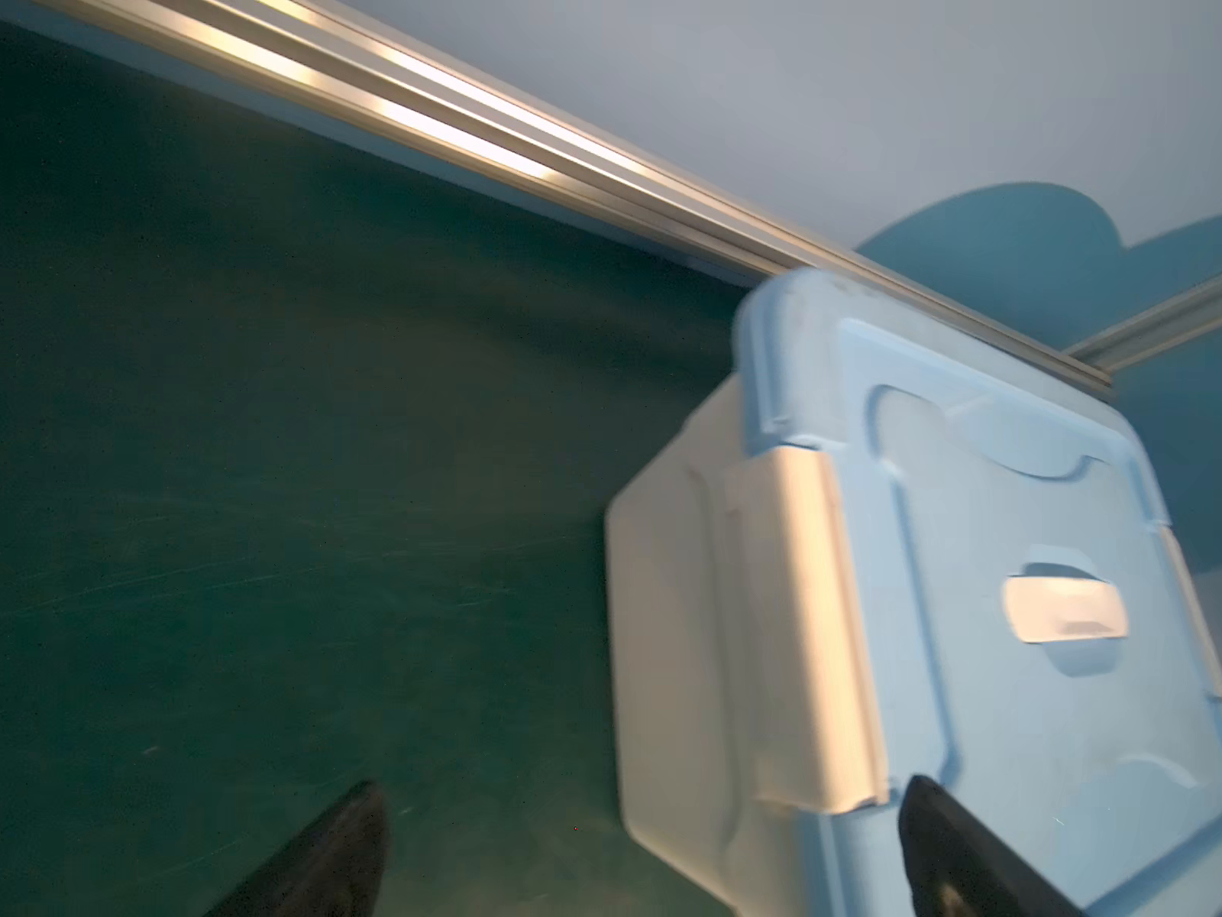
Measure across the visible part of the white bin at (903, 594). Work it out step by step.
Actual size ≈ 34.0 cm
Opposite edges: (609, 593), (1194, 593)
Size in pixels = 1194 − 609 = 585 px
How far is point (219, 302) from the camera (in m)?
0.24
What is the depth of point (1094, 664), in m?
0.22
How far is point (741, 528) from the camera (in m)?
0.17
